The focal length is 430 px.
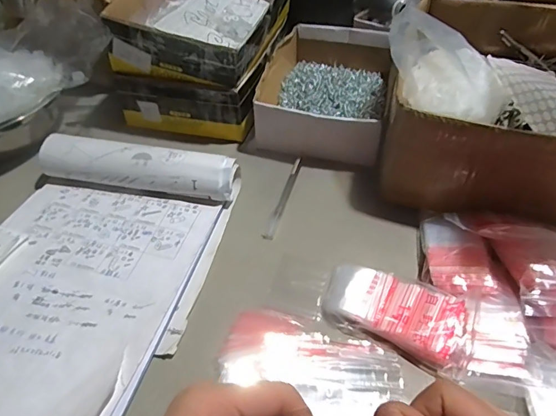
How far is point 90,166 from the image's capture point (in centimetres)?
46.7

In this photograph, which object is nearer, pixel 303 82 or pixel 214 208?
pixel 214 208

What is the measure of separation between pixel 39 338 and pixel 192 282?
0.436 ft

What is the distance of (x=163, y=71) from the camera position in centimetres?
53.1

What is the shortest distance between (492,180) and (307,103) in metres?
0.286

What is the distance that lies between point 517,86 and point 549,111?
0.044m

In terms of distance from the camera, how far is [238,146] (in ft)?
1.844

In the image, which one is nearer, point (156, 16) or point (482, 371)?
point (482, 371)

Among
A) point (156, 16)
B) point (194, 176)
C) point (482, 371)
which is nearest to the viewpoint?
point (482, 371)

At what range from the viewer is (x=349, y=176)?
0.516m

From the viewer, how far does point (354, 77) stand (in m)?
0.656

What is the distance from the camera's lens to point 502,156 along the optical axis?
1.281 ft

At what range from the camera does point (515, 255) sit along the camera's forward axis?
37.1 cm

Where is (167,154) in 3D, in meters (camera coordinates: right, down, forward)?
(-0.121, -0.059, 0.466)

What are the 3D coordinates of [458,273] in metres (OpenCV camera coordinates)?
(0.161, 0.058, 0.380)

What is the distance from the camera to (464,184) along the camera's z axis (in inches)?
16.73

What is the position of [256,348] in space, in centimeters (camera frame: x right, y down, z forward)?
(-1.7, 11.4, 34.6)

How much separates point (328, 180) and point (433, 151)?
0.449 ft

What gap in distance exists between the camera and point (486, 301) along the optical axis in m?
0.367

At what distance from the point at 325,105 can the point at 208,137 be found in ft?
0.559

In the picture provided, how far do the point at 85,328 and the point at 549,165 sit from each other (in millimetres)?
434

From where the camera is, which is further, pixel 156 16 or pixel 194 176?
pixel 156 16

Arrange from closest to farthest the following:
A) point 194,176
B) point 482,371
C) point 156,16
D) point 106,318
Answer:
point 482,371 → point 106,318 → point 194,176 → point 156,16
